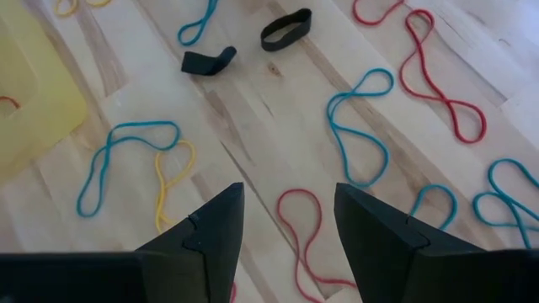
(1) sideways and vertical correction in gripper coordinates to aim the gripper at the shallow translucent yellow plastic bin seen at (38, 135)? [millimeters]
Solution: 239 to the left; 24 down
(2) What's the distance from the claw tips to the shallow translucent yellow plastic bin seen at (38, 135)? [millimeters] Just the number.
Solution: 289
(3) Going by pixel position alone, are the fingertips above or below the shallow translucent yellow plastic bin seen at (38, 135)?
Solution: below
